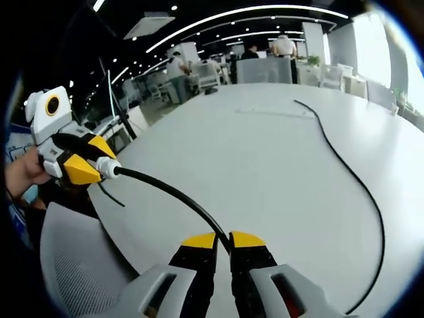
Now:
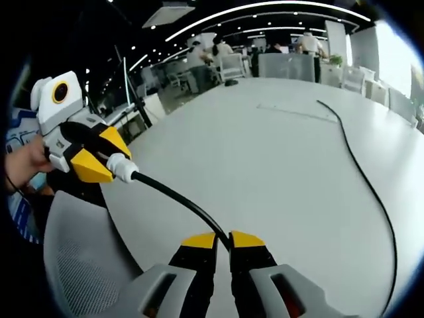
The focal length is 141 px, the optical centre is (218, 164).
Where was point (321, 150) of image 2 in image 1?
[301, 144]
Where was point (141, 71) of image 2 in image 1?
[122, 84]
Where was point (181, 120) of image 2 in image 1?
[165, 130]
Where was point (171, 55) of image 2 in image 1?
[152, 67]
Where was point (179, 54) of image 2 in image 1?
[159, 65]
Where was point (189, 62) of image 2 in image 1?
[169, 73]
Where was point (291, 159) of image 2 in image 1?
[272, 155]
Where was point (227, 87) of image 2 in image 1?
[207, 95]
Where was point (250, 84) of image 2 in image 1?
[229, 90]
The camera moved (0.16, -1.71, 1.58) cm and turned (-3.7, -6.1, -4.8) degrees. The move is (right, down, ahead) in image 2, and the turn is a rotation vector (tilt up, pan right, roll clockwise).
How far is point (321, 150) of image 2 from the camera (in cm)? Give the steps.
Same point in image 1: (301, 144)
Lens distortion: too large to triangulate
Depth by eye ≈ 25.9 cm
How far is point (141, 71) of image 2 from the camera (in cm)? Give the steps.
Same point in image 1: (122, 84)
Lens distortion: too large to triangulate
Depth by eye ≈ 393.2 cm
